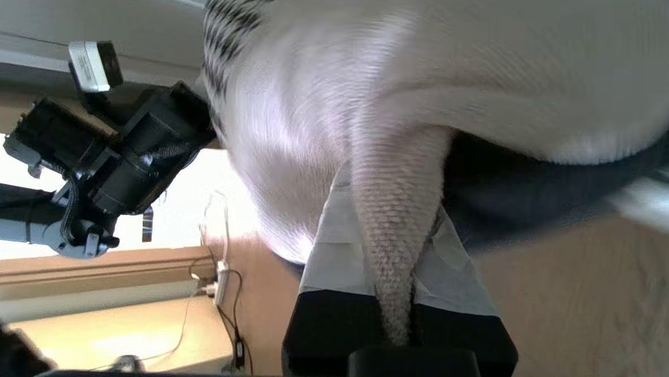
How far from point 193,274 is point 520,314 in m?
1.649

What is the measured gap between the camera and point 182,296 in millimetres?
1767

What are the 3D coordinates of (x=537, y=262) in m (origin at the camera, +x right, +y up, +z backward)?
(0.247, -0.089, -0.434)

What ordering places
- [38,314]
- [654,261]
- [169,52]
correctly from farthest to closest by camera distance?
[38,314] → [169,52] → [654,261]

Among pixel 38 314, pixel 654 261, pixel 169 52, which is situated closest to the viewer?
pixel 654 261

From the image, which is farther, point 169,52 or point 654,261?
point 169,52

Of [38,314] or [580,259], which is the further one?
[38,314]

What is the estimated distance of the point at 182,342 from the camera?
5.207ft

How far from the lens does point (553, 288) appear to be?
41.8cm

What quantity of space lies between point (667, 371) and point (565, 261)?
127 millimetres

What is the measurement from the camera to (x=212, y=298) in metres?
1.834

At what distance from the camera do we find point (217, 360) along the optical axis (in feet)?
5.114

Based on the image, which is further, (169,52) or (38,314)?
(38,314)

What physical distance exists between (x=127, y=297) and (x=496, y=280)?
5.399 feet

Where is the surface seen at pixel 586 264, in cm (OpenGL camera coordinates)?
(27.7, -8.3, -38.8)

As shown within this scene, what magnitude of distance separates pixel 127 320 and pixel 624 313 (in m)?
1.751

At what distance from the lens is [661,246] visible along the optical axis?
335 millimetres

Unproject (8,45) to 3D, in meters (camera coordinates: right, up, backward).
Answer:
(-0.359, 0.157, -0.414)

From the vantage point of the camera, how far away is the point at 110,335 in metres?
1.503

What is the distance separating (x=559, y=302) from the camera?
411 millimetres

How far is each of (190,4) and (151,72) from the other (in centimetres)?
10.5

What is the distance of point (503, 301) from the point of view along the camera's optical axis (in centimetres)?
47.2

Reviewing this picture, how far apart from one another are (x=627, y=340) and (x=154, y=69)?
64.1cm
